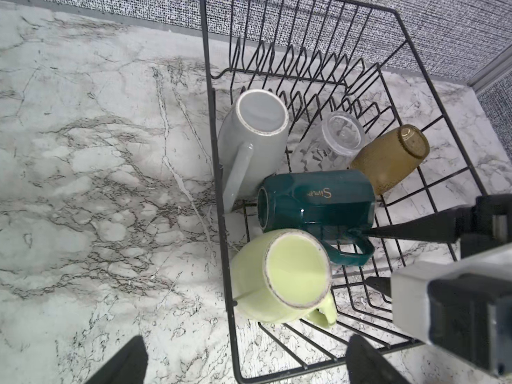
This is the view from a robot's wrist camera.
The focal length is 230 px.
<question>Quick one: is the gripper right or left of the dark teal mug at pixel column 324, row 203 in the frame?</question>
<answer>Left.</answer>
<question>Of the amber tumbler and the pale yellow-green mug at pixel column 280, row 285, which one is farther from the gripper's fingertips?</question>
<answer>The amber tumbler.</answer>
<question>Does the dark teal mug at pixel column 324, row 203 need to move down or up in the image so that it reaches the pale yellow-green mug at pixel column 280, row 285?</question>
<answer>Down.</answer>
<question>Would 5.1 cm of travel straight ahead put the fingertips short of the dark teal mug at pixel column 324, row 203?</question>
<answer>Yes.</answer>
